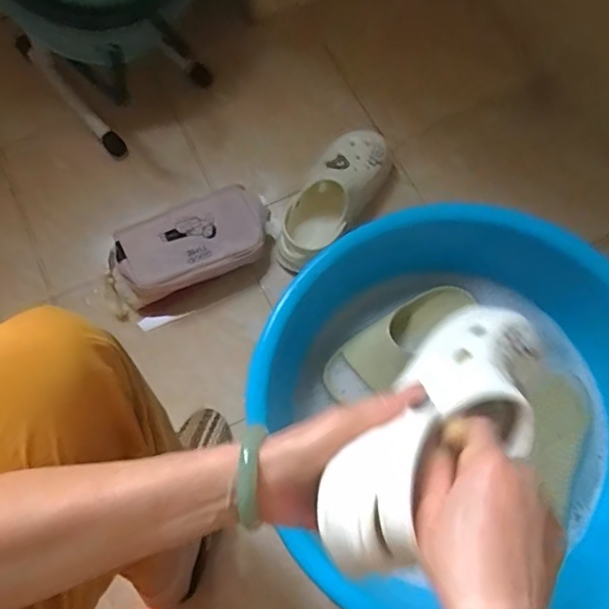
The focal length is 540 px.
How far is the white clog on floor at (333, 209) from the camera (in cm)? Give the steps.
Opposite edges: (379, 133), (281, 266)
Actual span ≈ 26.1 cm
Span in pixels = √((379 - 281)² + (266 - 133)²) = 165 px
Distance from the camera = focal length · actual span / span in pixels = 540 · 26.1 / 165 = 85.4 cm
